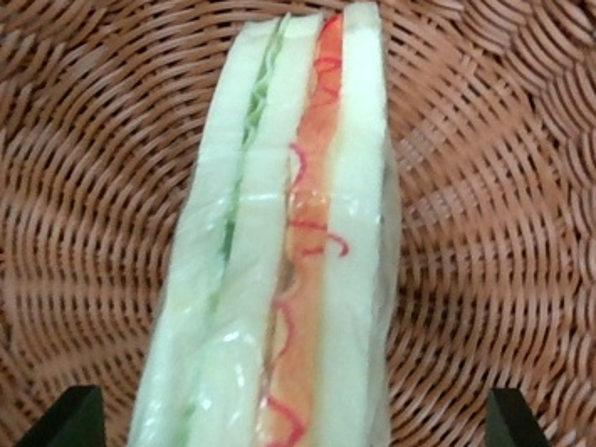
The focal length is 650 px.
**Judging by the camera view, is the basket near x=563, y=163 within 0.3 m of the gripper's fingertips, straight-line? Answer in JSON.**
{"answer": true}

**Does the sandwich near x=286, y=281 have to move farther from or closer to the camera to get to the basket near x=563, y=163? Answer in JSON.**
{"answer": "farther"}

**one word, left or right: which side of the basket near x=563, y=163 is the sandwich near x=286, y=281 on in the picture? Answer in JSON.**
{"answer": "left"}

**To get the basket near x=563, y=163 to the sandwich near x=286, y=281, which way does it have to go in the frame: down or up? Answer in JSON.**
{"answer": "down"}

